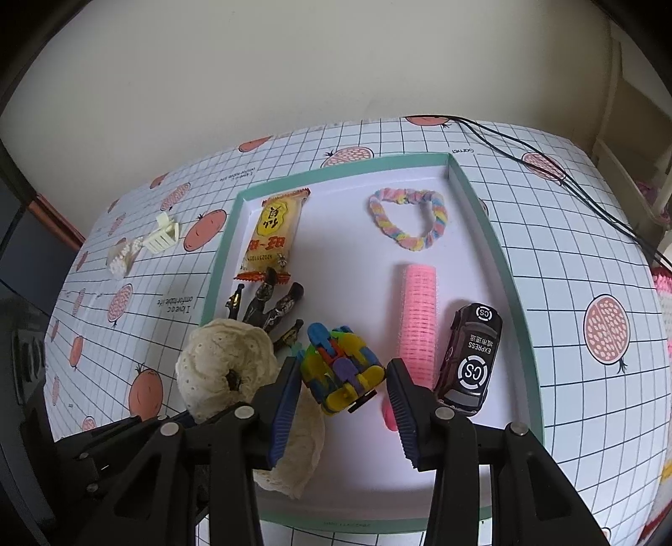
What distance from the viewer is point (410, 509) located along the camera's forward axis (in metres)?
0.117

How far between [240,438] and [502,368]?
160mm

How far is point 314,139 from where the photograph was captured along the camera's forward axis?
33.3cm

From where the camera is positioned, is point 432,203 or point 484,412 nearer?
point 484,412

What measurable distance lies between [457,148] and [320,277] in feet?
0.778

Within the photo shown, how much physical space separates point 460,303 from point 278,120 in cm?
42.6

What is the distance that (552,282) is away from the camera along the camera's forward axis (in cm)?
16.1

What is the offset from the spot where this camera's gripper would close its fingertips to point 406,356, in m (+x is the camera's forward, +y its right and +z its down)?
(0.013, 0.037, -0.002)

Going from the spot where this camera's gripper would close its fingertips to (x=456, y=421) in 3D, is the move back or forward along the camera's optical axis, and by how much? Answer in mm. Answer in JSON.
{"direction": "back", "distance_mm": 56}

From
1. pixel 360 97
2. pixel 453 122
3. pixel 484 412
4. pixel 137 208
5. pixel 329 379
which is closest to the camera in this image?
pixel 329 379

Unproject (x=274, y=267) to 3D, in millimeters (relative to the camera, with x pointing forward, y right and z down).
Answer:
(203, -53, -23)

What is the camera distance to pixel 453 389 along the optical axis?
0.415ft

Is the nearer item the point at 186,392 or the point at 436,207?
the point at 186,392

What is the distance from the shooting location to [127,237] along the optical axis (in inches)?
14.81

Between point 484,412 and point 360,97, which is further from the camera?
point 360,97

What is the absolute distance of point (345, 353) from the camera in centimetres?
11.8

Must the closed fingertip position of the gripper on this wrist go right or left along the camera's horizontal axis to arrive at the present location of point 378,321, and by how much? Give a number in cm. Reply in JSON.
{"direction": "right", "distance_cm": 2.6}

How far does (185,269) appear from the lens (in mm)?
268

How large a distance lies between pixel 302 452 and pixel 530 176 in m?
0.343

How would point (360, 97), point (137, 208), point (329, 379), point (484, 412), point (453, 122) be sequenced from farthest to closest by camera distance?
point (137, 208) → point (360, 97) → point (453, 122) → point (484, 412) → point (329, 379)

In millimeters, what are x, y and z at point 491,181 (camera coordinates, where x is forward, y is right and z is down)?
(223, 162, -123)

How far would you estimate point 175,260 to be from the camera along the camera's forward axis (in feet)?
0.925

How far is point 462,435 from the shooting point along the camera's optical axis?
0.066 m

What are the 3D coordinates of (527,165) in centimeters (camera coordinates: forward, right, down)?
(22.3, 22.8, -16.0)

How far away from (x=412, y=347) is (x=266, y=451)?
0.336 ft

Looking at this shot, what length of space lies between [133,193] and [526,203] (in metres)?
0.834

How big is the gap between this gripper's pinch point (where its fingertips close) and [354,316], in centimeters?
6.3
